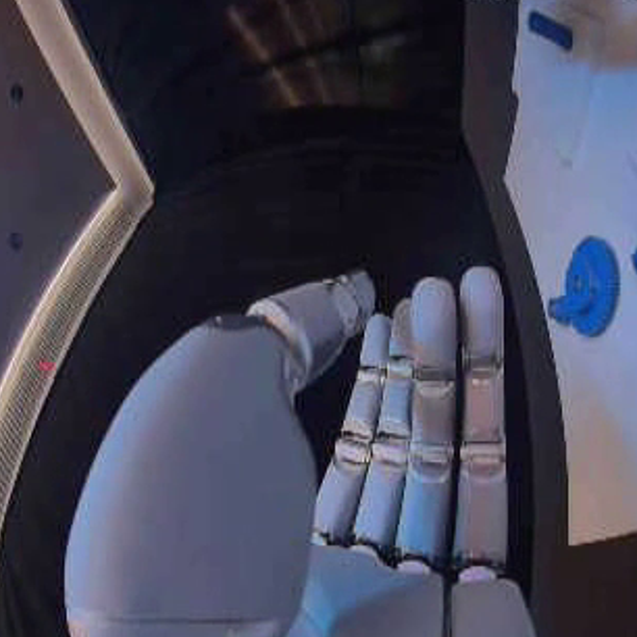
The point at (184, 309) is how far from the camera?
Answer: The point at (184, 309) sits about 0.875 m away.
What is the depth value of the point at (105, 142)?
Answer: About 1.173 m from the camera.
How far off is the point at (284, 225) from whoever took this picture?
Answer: Maybe 0.907 m.
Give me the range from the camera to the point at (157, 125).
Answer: Approximately 1.207 m.
